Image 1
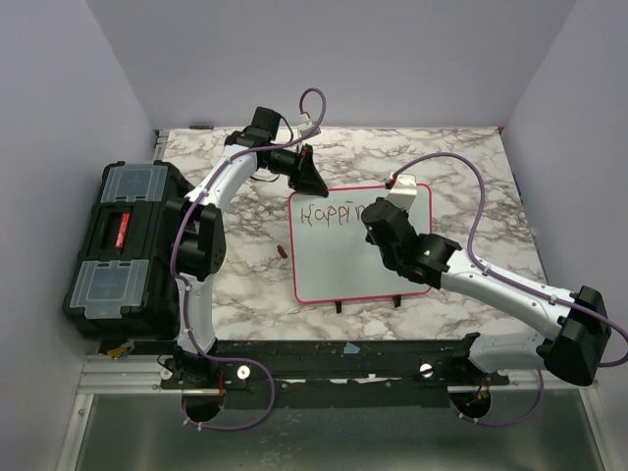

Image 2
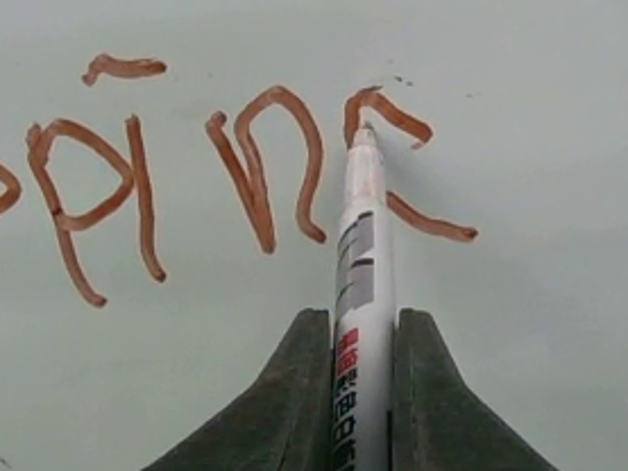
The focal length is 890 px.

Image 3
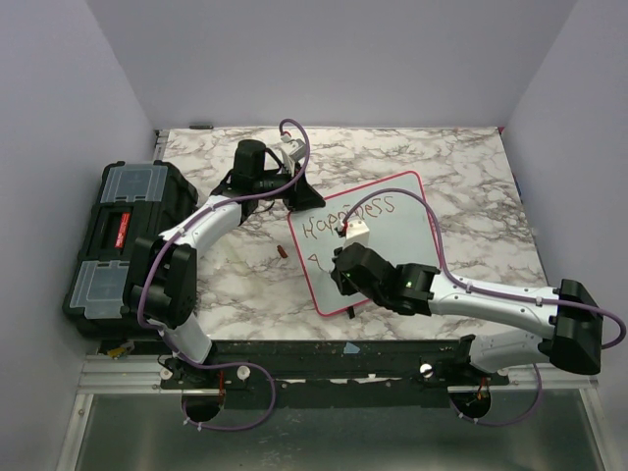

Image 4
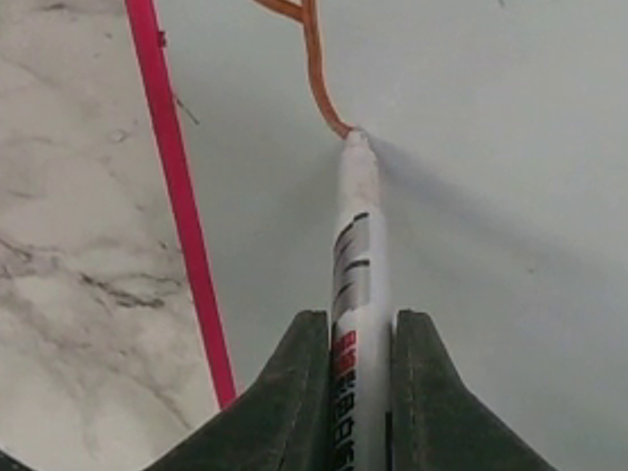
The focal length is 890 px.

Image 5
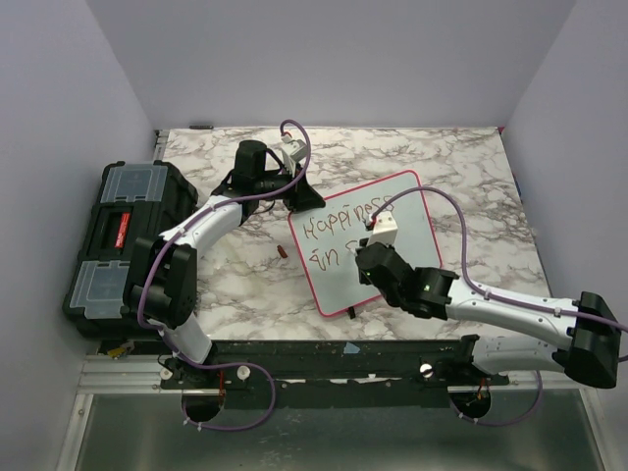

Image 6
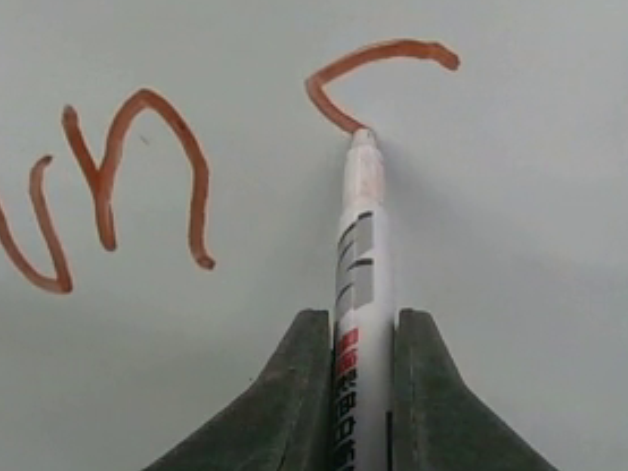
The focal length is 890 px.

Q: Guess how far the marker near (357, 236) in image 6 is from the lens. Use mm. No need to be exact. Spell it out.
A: one hundred fifty-nine millimetres
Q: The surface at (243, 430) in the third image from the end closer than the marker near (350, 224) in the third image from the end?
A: yep
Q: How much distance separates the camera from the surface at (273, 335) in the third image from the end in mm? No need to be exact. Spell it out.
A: two hundred thirty-two millimetres
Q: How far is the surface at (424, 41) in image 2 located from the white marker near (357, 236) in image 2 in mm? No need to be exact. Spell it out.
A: forty-eight millimetres
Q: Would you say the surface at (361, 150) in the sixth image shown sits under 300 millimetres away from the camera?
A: yep
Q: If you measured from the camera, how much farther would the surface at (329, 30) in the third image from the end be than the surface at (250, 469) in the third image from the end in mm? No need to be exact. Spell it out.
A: ninety-five millimetres
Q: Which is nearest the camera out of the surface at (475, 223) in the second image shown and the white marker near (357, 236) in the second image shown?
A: the white marker near (357, 236) in the second image shown
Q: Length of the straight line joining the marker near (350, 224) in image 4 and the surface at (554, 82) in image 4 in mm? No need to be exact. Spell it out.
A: fifty-one millimetres
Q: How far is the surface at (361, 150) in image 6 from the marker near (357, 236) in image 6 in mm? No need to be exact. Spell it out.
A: thirty-five millimetres
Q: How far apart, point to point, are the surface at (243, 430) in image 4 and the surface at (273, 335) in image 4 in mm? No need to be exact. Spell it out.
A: one hundred thirty-six millimetres
